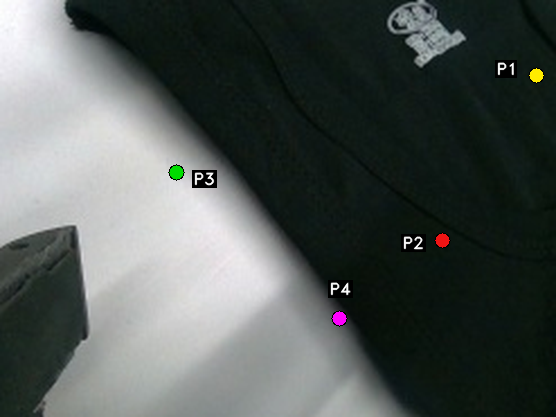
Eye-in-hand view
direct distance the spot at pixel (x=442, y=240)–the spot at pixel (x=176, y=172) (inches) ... 3
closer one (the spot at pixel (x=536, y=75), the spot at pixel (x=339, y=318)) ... spot at pixel (x=339, y=318)
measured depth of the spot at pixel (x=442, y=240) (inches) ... 6
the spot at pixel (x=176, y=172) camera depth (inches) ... 5
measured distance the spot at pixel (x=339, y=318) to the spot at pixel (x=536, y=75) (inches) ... 5
